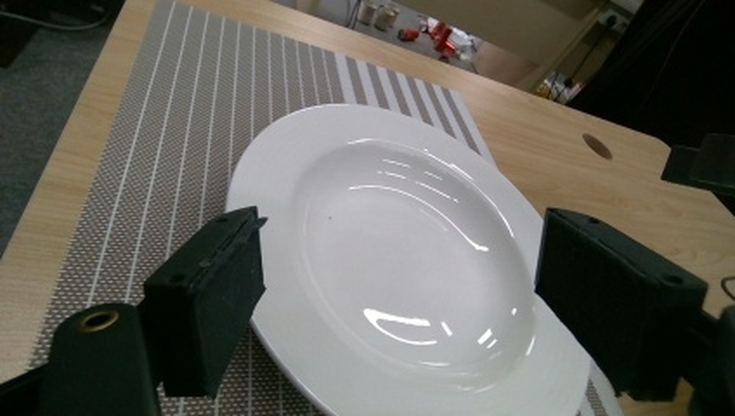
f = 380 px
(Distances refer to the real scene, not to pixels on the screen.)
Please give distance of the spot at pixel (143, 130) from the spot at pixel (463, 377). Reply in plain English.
It comes to 217 mm.

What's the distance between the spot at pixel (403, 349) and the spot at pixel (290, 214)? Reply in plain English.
The distance is about 88 mm.

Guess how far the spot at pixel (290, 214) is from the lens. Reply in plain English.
186 mm from the camera.

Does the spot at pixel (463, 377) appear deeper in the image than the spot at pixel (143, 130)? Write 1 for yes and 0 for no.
0

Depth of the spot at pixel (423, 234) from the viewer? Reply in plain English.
244 mm or so.

